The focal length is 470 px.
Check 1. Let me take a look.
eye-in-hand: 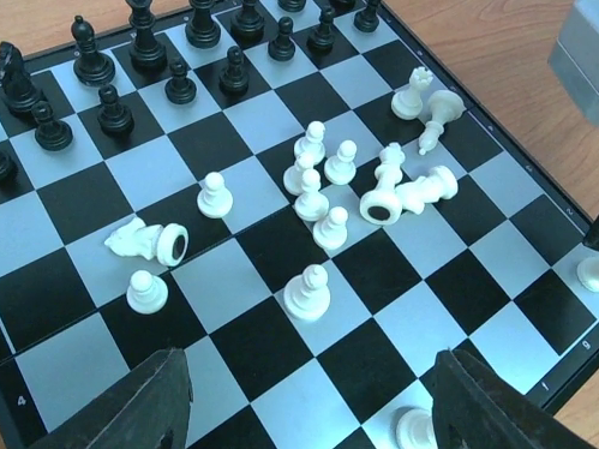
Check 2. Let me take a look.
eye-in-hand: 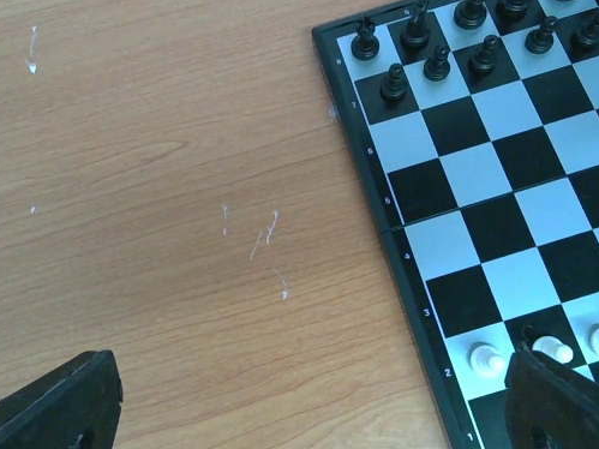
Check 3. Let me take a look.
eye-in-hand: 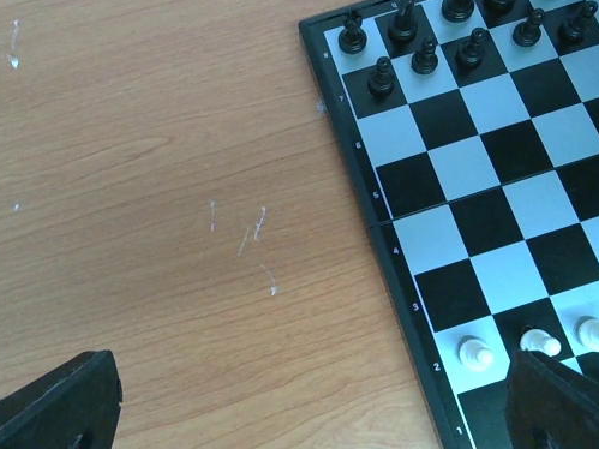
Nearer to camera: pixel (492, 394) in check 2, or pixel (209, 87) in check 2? pixel (492, 394) in check 2
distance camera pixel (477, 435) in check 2 ~0.232 m
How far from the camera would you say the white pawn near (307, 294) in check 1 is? ~0.186 m
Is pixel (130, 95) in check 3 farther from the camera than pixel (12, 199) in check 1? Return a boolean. true
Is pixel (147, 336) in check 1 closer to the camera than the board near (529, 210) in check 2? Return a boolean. true
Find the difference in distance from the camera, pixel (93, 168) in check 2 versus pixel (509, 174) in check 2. ~0.049 m
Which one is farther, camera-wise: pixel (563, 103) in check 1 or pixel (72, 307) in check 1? pixel (563, 103) in check 1
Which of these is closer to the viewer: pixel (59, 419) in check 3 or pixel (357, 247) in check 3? pixel (59, 419) in check 3
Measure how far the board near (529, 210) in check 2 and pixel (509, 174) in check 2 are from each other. ~0.023 m
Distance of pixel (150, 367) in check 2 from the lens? ~0.274 m
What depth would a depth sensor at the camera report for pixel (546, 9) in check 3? ~0.280 m
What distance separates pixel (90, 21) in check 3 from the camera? ~0.331 m
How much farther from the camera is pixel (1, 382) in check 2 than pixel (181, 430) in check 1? 0.190 m
